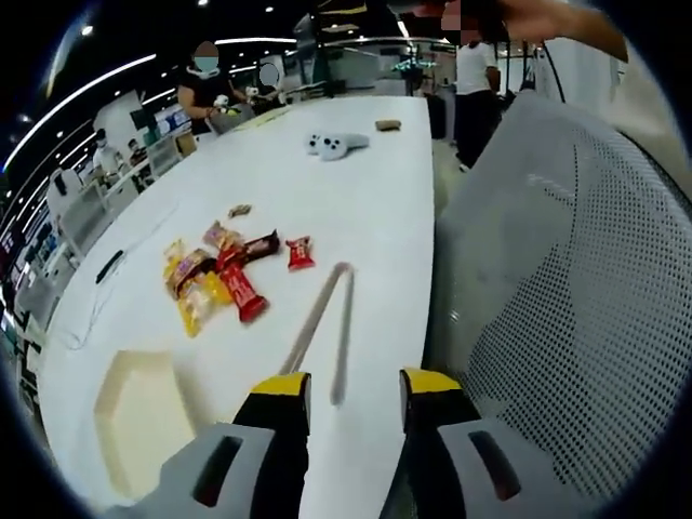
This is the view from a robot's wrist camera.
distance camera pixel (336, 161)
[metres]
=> about 0.462m
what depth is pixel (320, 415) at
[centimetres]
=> about 15.2cm
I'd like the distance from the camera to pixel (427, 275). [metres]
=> about 0.234m
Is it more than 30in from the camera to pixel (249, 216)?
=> nope
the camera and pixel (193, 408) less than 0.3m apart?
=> yep
